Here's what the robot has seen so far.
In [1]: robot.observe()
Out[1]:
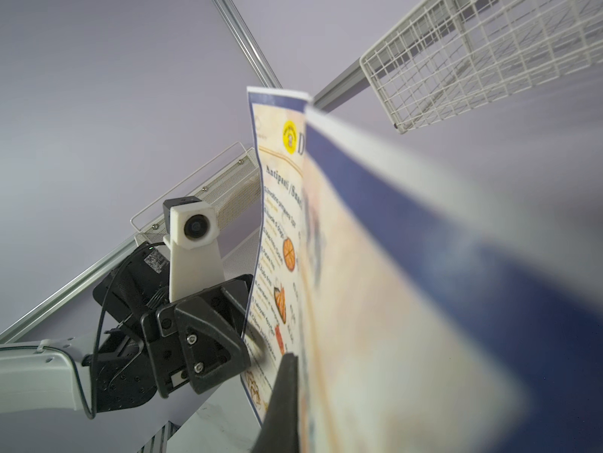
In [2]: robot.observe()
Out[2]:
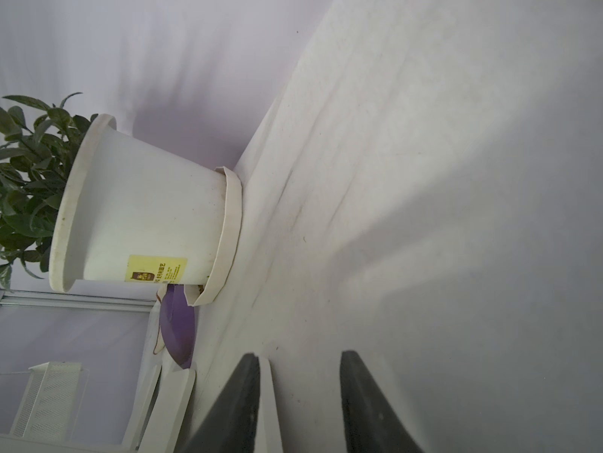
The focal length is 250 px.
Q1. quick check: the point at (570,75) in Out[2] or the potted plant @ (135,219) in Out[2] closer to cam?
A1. the point at (570,75) in Out[2]

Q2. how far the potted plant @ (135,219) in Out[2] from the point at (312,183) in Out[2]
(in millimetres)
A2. 162 millimeters

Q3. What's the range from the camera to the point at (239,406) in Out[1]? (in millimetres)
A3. 551 millimeters

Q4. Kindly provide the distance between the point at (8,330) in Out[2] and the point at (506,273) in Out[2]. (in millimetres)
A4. 1014 millimeters

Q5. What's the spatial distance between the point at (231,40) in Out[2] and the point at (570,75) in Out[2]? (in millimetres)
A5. 263 millimeters

